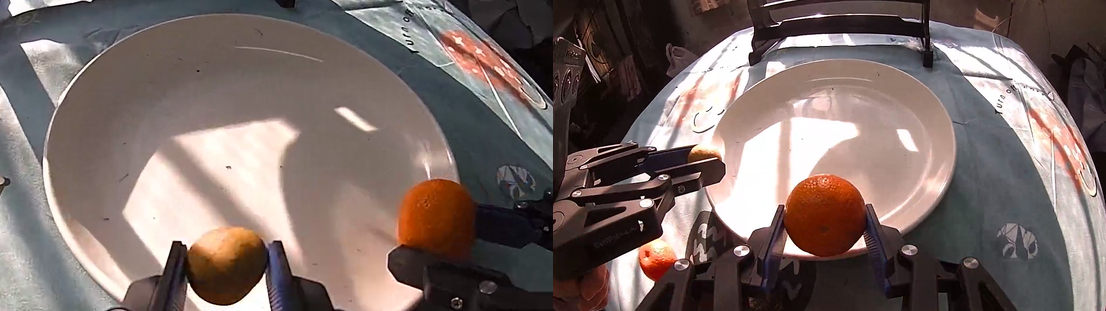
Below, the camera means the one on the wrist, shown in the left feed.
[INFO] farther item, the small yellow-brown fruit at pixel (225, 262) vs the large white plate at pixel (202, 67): large white plate
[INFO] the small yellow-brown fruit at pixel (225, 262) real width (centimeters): 2.5
